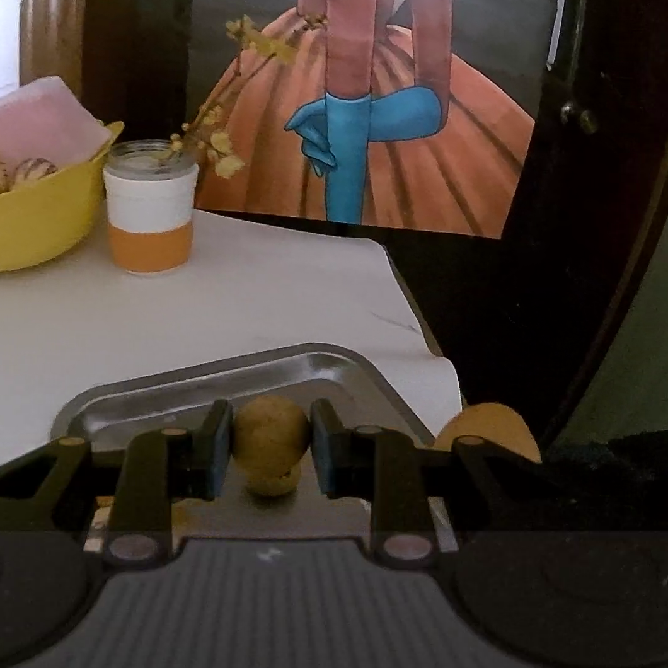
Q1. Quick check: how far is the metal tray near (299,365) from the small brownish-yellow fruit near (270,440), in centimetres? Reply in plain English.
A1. Straight-line distance, the metal tray to the small brownish-yellow fruit: 17.3 cm.

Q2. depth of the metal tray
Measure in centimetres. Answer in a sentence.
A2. The distance from the camera to the metal tray is 30.7 cm.

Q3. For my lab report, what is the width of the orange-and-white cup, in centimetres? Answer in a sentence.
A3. The width across the orange-and-white cup works out to 7.6 cm.

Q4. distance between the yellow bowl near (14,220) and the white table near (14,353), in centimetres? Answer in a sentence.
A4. The 3D distance between the yellow bowl and the white table comes to 10.8 cm.

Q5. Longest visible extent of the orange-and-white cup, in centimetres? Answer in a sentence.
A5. The span of the orange-and-white cup along its longest direction is 11.9 cm.

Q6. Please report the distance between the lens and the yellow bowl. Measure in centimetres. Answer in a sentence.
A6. Looking through the camera, the yellow bowl is about 33.0 cm away.

